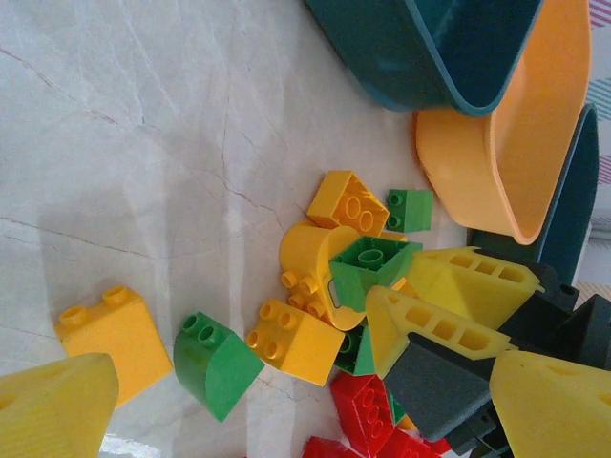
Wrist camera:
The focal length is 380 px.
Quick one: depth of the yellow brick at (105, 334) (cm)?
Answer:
14.2 cm
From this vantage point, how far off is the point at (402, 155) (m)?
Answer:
0.287 m
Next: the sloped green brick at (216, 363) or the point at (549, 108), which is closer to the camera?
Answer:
the sloped green brick at (216, 363)
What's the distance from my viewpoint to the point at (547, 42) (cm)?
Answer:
38.5 cm
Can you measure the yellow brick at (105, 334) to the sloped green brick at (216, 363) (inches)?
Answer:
1.8 in
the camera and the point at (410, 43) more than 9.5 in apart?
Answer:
no
